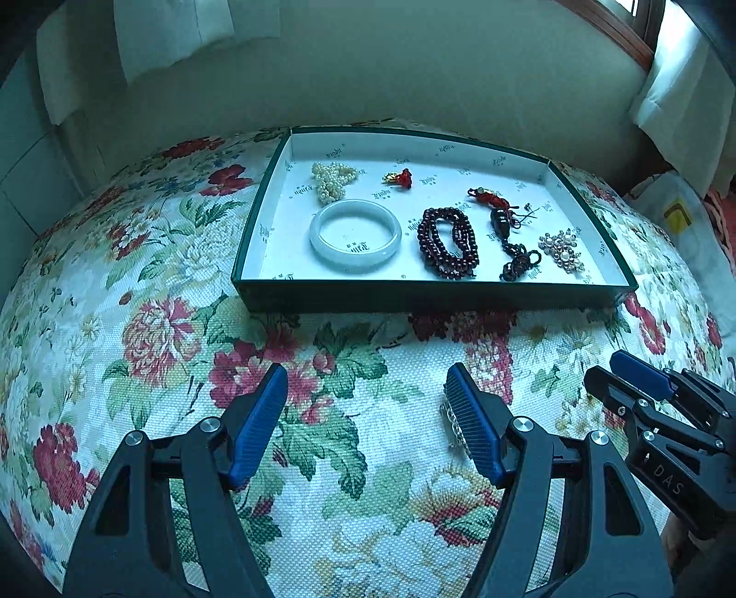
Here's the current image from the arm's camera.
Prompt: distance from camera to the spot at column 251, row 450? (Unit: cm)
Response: 7.3 cm.

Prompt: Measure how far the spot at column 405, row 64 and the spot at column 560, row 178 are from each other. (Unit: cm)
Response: 31.4 cm.

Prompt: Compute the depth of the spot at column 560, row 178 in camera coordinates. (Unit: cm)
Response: 27.3 cm.

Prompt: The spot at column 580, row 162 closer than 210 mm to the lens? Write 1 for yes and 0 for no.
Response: 0

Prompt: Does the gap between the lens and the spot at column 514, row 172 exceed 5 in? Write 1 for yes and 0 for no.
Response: 1

